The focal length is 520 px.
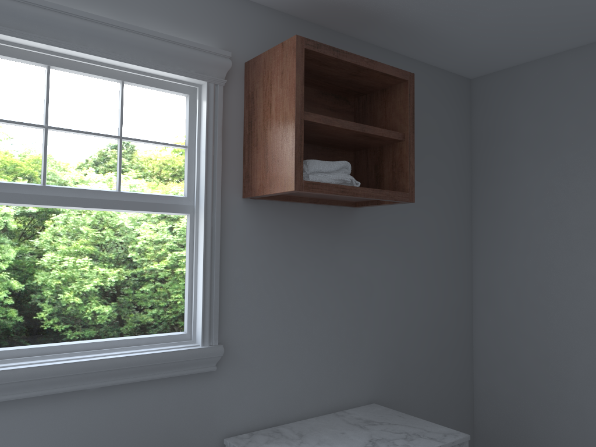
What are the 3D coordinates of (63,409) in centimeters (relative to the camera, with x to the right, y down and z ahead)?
(-76, 60, 167)

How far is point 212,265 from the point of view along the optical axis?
2001 millimetres

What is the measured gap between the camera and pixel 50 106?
13.7 m

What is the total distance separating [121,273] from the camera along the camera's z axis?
1339 centimetres

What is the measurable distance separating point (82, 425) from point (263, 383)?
2.36ft

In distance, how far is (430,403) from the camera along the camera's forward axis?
109 inches

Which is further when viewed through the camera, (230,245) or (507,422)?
(507,422)

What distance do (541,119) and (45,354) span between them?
2.58 metres

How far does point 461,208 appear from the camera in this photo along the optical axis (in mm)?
3013

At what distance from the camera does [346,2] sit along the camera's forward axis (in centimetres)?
218

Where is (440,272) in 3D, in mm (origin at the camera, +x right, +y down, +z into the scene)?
(795, 274, 2873)

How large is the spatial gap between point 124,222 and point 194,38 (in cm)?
1246

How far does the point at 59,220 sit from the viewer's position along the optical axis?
13.1 meters

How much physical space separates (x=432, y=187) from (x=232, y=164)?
4.16 feet

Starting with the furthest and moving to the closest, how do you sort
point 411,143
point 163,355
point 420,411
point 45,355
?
point 420,411 > point 411,143 > point 163,355 > point 45,355

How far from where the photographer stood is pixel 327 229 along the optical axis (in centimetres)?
239

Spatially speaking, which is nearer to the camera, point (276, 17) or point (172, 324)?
point (276, 17)

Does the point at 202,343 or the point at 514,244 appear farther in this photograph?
the point at 514,244

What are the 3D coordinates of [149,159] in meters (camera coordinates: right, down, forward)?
(-4.14, -1.78, 14.42)

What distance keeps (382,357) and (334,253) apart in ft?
1.98

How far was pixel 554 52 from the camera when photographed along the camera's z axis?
2.69 m

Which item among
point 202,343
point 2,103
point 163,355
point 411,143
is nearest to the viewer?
point 163,355

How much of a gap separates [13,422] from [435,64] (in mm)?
2574
